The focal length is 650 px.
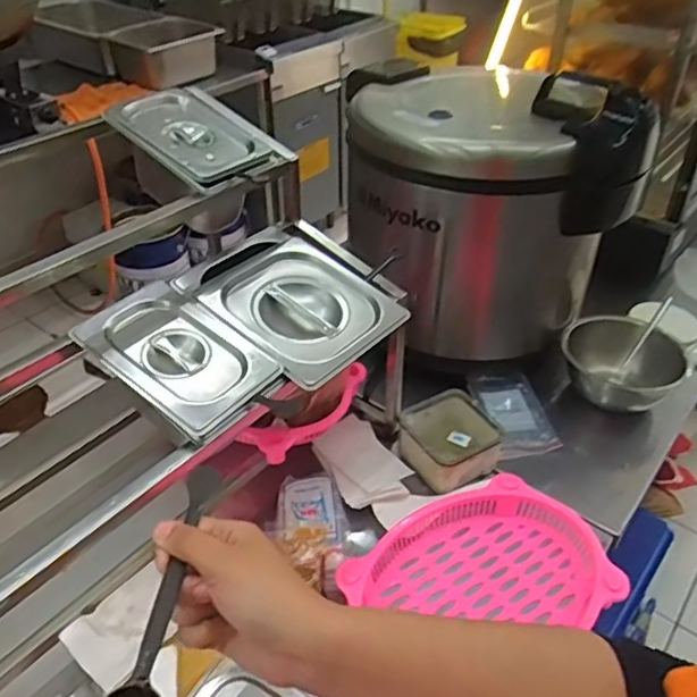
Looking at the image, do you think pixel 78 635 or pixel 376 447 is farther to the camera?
pixel 376 447

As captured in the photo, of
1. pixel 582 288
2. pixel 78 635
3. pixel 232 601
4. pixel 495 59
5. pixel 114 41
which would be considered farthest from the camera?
pixel 114 41

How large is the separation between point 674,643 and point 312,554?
4.168 feet

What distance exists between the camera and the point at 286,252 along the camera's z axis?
74.8 centimetres

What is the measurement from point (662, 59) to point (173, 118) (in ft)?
2.662

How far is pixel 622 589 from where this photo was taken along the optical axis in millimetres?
664

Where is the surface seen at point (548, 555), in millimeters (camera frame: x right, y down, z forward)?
(228, 236, 740)

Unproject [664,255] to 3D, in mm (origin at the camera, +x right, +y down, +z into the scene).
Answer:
(567, -166, 1167)

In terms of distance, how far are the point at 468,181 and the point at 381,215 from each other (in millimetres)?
148

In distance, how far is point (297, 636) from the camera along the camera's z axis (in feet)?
1.156

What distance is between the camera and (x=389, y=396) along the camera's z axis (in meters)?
0.853

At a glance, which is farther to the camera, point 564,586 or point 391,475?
point 391,475

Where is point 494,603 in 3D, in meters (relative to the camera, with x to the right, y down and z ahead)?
(0.156, 0.273, 0.697)

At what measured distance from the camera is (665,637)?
156.4 cm

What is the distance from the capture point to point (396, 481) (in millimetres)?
793

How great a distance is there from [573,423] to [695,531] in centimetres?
99.4

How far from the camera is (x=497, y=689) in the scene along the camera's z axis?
362 mm

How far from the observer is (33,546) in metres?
0.785

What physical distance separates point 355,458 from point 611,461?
376 mm

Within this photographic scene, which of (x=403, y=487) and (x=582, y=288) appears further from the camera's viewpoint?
(x=582, y=288)

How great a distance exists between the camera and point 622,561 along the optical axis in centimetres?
113.2

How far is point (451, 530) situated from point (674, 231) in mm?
697

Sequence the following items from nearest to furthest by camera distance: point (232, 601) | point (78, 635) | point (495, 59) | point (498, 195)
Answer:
1. point (232, 601)
2. point (78, 635)
3. point (498, 195)
4. point (495, 59)
